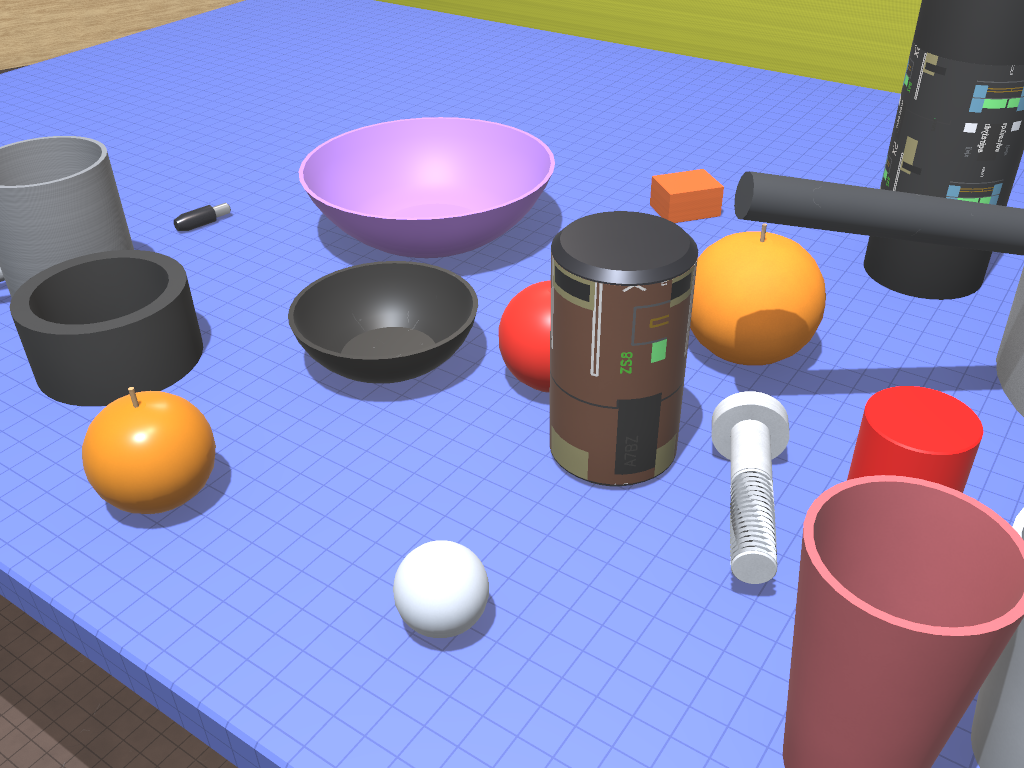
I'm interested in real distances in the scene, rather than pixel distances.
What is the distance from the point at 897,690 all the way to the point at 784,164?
23.41 inches

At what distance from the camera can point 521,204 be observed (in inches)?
25.07

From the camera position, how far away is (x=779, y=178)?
433mm

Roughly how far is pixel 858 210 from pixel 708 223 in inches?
11.09

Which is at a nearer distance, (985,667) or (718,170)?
(985,667)

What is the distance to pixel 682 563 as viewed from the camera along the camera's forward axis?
1.438 ft

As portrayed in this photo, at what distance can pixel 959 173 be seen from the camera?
22.54 inches

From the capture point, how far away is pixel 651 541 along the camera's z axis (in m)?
0.450

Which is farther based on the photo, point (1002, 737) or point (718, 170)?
point (718, 170)

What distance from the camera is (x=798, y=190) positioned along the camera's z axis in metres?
0.432

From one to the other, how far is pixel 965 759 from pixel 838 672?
0.347ft

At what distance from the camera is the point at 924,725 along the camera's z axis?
11.58 inches

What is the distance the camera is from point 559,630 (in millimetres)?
408

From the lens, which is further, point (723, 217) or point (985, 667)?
point (723, 217)

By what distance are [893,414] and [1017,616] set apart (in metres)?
0.139

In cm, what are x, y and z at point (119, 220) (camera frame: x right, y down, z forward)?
(-25.0, -10.4, 61.6)

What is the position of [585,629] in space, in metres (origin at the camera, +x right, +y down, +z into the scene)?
(0.031, 0.104, 0.409)
